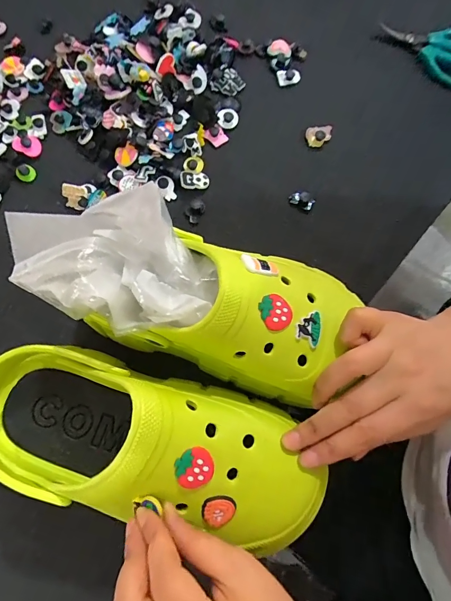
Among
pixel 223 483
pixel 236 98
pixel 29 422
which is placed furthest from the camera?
pixel 236 98

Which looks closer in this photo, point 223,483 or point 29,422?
point 223,483

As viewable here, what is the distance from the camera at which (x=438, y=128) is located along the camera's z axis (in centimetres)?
41.2

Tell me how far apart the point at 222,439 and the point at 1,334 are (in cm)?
26.1

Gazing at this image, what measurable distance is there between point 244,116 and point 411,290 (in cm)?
41.6

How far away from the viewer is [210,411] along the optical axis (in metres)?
0.236

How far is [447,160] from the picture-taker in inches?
15.77

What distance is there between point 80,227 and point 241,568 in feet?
0.773

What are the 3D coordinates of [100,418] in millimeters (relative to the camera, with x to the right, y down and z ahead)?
(-96, 91, 268)

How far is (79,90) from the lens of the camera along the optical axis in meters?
0.393

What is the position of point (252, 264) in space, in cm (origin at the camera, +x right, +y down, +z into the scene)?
(2.0, -2.6, 25.3)

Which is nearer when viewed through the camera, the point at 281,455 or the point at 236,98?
the point at 281,455

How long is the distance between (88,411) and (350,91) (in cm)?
50.8

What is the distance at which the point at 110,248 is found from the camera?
0.238 m

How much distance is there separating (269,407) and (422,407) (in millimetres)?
111

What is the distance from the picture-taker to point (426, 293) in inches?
23.25

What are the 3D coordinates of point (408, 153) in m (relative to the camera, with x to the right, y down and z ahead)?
(0.219, -0.176, 0.414)

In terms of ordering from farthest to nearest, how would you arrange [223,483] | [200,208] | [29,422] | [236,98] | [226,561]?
1. [236,98]
2. [200,208]
3. [29,422]
4. [223,483]
5. [226,561]

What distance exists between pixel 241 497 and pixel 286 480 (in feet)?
0.105

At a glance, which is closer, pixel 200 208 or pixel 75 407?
pixel 75 407

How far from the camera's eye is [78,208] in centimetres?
37.4

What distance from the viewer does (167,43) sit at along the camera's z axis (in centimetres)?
40.3

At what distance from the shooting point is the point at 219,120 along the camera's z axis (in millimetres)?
395
